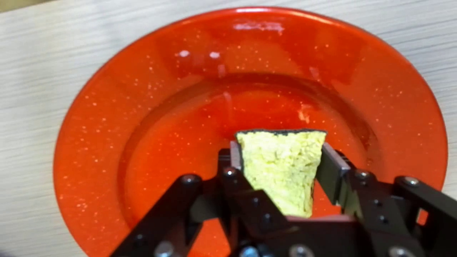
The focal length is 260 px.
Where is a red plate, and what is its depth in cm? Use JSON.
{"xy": [241, 68], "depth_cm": 14.8}
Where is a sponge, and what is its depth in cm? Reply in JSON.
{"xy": [281, 152], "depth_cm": 15.2}
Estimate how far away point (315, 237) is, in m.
0.090
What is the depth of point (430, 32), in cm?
14.9
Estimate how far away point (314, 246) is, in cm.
8.0
